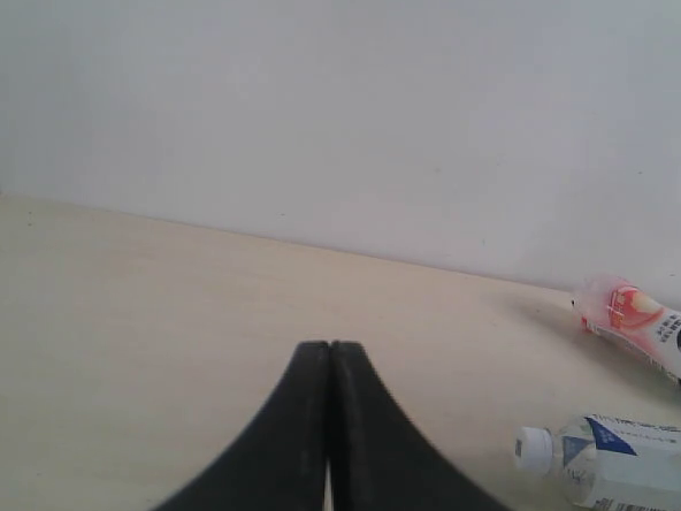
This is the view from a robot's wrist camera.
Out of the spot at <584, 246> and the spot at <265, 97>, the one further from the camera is the spot at <584, 246>.
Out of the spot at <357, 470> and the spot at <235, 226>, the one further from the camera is the spot at <235, 226>.
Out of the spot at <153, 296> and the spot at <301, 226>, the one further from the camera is the spot at <301, 226>.
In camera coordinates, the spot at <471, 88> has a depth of 61.1 centimeters.
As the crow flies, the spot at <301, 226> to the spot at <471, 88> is 25.5 centimeters.
